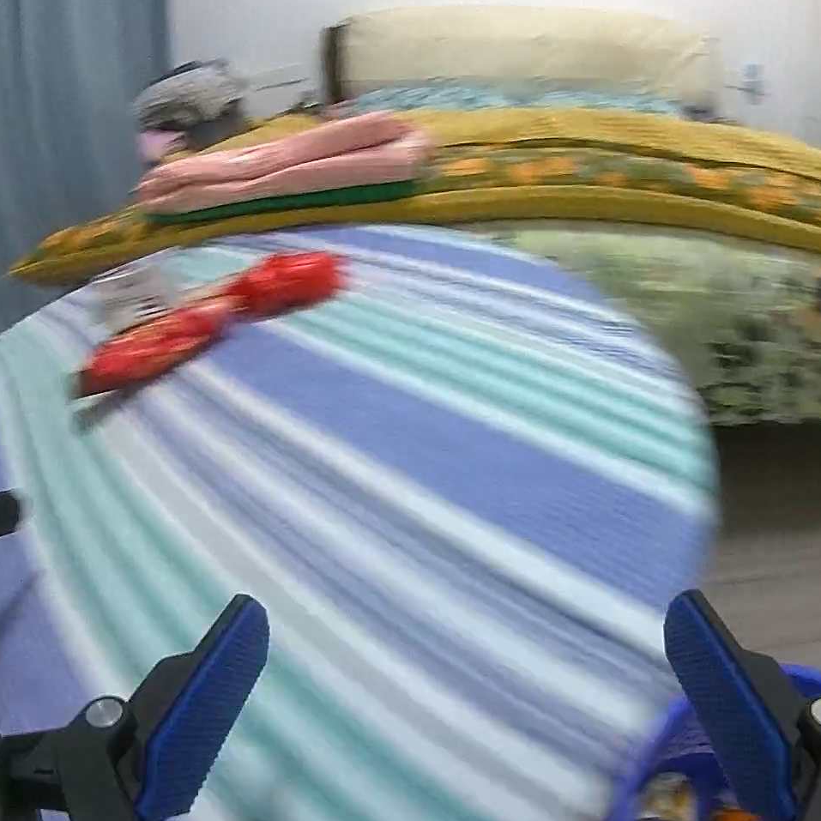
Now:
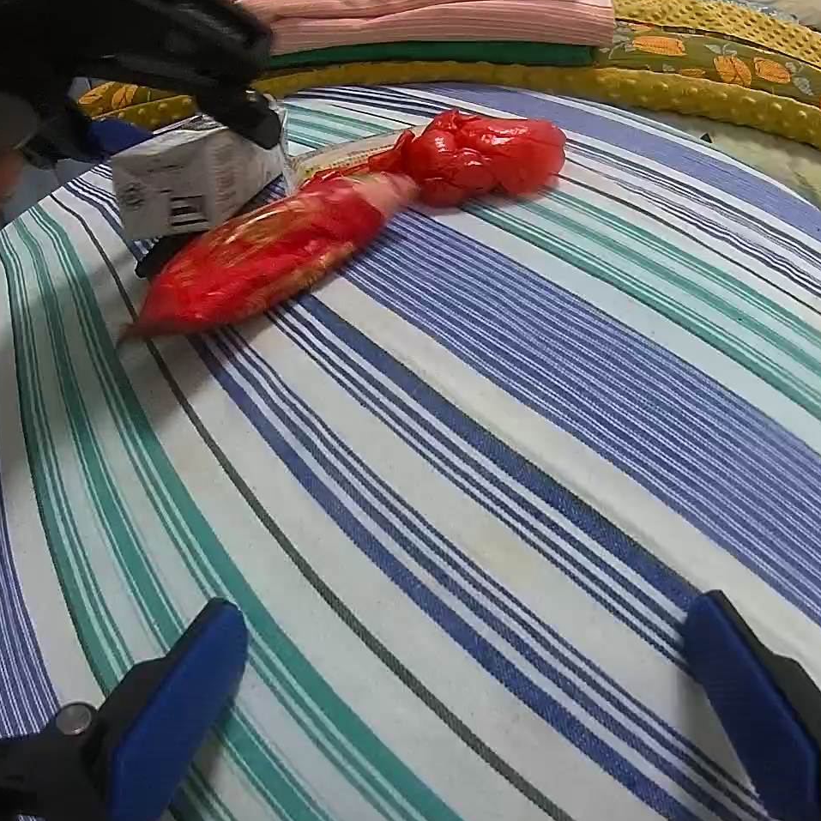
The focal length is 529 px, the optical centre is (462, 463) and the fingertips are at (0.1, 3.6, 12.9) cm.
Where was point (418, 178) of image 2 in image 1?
[249, 298]
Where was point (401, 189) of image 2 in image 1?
[237, 306]
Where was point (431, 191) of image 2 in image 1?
[258, 305]
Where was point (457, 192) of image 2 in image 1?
[277, 304]
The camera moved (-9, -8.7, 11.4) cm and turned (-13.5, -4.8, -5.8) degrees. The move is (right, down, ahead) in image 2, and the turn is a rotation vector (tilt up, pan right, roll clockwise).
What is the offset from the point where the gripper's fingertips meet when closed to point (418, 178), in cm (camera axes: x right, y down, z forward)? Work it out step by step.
In image 1: (249, 298)
Lens distortion: too large to triangulate
Estimated depth ~ 20.5 cm
Right of the camera ~ -1.9 cm
Down from the camera ~ -12.3 cm
Offset = (right, down, depth) - fingertips = (-1.9, -12.3, 20.5) - (0.1, 3.6, 12.9) = (-2.0, -15.9, 7.6) cm
Would the fingertips close on that exact spot? no
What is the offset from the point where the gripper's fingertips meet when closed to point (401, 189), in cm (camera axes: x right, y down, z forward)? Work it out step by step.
In image 1: (237, 306)
Lens distortion: too large to triangulate
Estimated depth ~ 19.2 cm
Right of the camera ~ -2.5 cm
Down from the camera ~ -11.1 cm
Offset = (right, down, depth) - fingertips = (-2.5, -11.1, 19.2) - (0.1, 3.6, 12.9) = (-2.6, -14.7, 6.3) cm
Would the fingertips close on that exact spot? no
